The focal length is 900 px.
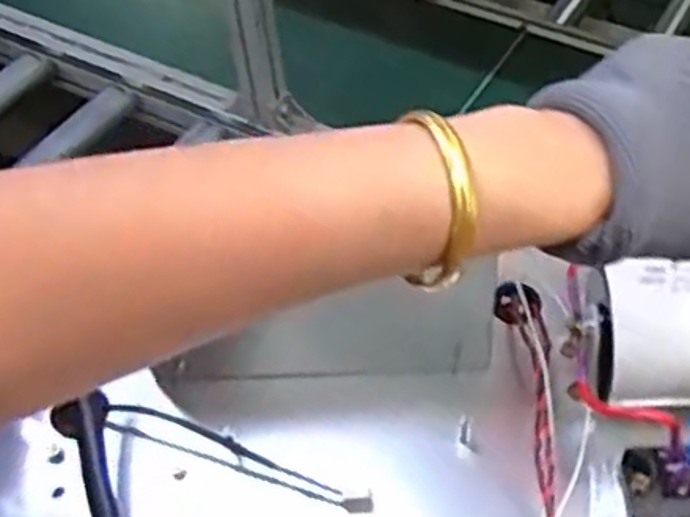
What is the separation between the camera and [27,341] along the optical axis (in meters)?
0.263

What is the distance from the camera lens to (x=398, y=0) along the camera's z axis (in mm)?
1544

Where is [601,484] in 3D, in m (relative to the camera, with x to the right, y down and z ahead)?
(0.128, 0.112, 0.441)

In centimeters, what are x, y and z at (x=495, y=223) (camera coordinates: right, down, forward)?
(4.9, -1.1, 28.4)

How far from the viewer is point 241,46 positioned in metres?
1.059

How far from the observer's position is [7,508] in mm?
507

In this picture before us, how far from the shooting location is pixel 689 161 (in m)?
0.290

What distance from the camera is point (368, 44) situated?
1.593 metres

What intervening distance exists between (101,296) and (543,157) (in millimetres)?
144

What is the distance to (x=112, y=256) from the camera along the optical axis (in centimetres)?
26.2

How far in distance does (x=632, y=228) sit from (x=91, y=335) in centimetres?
17.3

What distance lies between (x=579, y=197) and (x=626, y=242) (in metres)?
0.024

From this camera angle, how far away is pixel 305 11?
1.509 meters

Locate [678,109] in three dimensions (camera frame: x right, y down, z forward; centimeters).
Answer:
(11.3, -5.1, 29.1)

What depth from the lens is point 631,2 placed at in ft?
6.383
